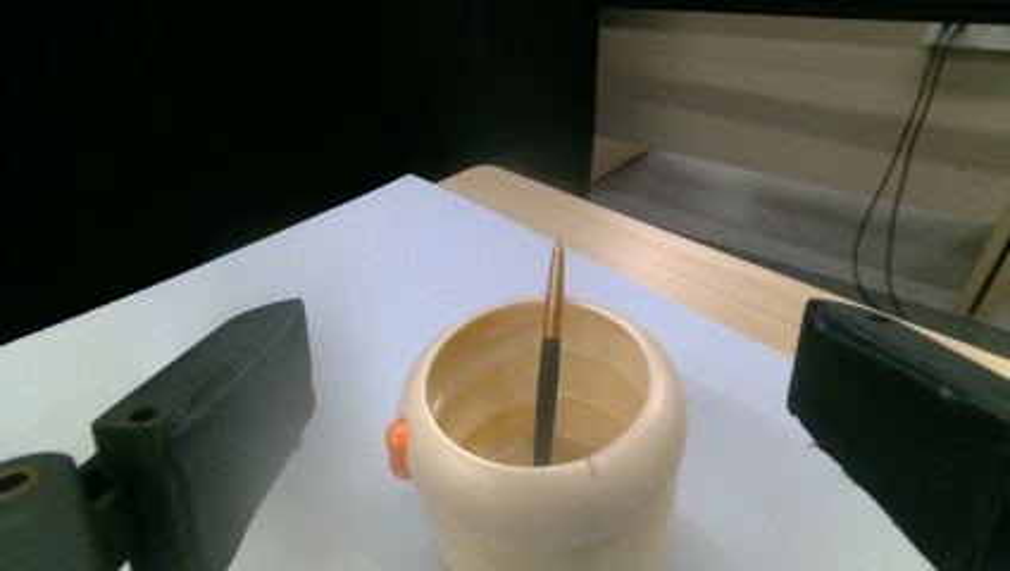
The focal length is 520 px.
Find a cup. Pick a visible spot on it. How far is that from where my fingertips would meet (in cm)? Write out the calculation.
Where the fingertips would meet: pixel (544, 323), depth ~ 11.2 cm
Cup: pixel (572, 515), depth ~ 14.5 cm
Ahead = object depth - fingertip depth = 14.5 - 11.2 = 3.3 cm
Right of the fingertips ~ 1.1 cm
Down from the fingertips ~ 5.7 cm
Total distance = sqrt(ahead**2 + right**2 + down**2) = sqrt(3.3**2 + 1.1**2 + 5.7**2) = 6.7 cm
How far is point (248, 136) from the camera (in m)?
0.751
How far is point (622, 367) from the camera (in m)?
0.205
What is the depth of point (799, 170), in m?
1.313
